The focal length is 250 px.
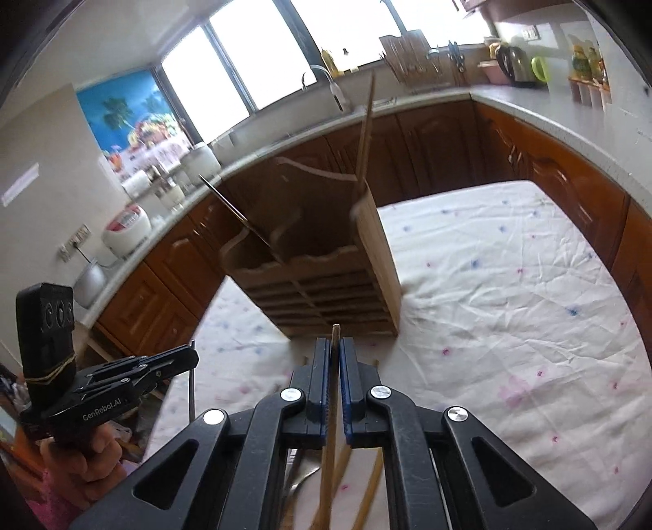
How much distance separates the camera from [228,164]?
1.795 m

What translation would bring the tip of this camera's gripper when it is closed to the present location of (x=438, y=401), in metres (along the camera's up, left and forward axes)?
(-0.067, -0.090, 0.052)

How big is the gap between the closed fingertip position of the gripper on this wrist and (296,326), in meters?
0.160

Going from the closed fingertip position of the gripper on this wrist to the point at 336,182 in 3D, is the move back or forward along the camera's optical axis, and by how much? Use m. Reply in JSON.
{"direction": "forward", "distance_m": 0.083}

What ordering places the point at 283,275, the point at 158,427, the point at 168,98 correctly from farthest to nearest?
the point at 168,98, the point at 158,427, the point at 283,275

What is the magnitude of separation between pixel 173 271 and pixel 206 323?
2.738 feet

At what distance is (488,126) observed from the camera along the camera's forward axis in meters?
0.683

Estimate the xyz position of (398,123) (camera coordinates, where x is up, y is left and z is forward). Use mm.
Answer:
(689, -300, 930)

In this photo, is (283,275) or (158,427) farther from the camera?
(158,427)

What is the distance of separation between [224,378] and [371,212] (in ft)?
0.910

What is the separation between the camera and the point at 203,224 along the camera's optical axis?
1.221 m

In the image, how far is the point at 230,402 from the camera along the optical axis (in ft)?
0.871

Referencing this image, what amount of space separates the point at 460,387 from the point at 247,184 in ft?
4.772

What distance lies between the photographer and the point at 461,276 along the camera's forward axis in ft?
0.859

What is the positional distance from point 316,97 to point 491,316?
1.723 metres

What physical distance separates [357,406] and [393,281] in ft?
0.634

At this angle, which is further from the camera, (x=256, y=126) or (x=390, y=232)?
(x=256, y=126)

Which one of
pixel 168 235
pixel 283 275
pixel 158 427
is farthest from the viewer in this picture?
pixel 168 235

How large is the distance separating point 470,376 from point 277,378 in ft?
0.668

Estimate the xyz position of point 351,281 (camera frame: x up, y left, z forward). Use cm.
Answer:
(-0.2, -1.7, 20.8)

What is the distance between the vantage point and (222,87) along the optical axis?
1496mm

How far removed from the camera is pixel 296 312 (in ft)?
0.858

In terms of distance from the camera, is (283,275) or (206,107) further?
(206,107)

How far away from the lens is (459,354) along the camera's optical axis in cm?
20.2

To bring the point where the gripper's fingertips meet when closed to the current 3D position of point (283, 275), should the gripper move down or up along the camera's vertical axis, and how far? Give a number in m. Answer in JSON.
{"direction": "up", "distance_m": 0.040}

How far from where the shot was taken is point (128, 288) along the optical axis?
823 millimetres

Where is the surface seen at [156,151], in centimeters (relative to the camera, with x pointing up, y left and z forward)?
(105.3, 144.2, 149.6)
